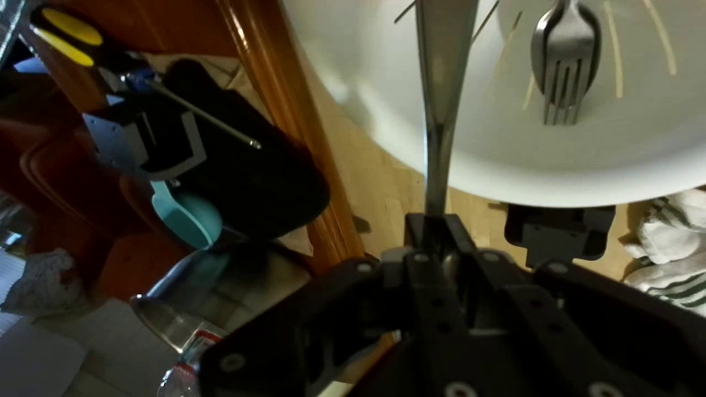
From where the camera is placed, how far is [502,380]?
82mm

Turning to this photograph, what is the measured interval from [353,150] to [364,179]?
3.8 centimetres

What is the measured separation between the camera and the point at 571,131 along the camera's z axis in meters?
0.287

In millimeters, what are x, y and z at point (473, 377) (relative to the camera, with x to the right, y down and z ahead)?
(21, 32, 72)

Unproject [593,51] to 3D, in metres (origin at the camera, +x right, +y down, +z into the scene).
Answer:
(0.149, -0.093, 0.253)

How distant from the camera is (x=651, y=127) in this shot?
0.258 meters

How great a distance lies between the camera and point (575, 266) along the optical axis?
0.400 ft

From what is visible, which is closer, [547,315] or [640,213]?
[547,315]

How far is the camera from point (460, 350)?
79mm

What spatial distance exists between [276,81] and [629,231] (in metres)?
0.342

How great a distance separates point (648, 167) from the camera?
0.246 metres

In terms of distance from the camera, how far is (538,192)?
0.910 ft

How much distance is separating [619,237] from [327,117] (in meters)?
0.297

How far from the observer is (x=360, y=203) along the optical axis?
47.6 centimetres

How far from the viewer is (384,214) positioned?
1.555 ft

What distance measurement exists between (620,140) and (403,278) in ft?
0.737

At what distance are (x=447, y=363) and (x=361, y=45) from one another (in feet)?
0.842

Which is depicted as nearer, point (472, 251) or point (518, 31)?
point (472, 251)

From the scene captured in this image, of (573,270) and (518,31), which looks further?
(518,31)

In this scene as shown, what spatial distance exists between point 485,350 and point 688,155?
0.226 meters

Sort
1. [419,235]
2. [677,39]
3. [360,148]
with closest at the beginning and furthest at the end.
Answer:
[419,235] < [677,39] < [360,148]

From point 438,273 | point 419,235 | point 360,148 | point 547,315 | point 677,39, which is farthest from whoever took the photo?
point 360,148

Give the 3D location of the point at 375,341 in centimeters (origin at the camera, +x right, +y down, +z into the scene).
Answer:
(0.6, 4.4, 12.5)
